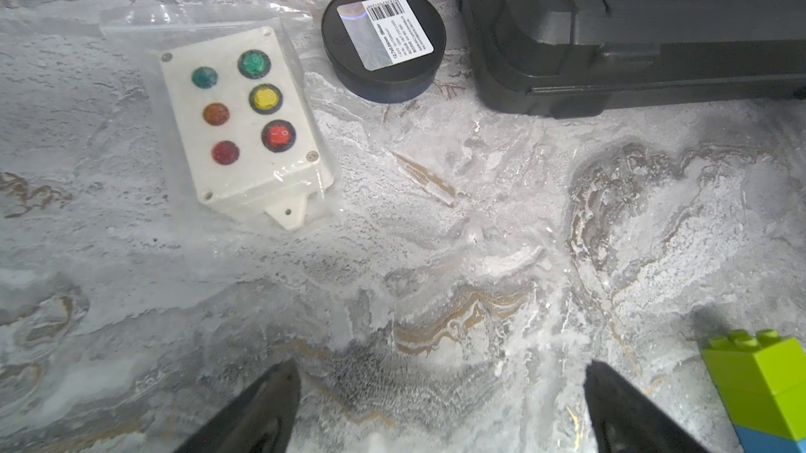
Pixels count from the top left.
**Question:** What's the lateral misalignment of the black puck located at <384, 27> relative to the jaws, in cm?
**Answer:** Just about 3.9 centimeters left.

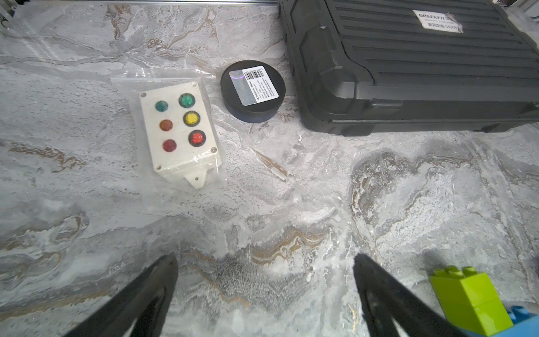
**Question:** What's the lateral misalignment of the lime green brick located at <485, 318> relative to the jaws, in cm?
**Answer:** Just about 18.3 centimeters right.

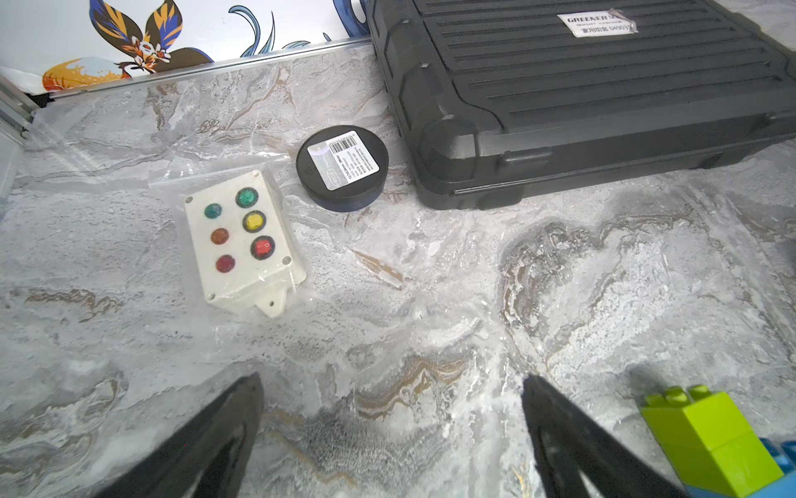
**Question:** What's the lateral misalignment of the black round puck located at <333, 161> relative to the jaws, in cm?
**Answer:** Just about 5.3 centimeters left.

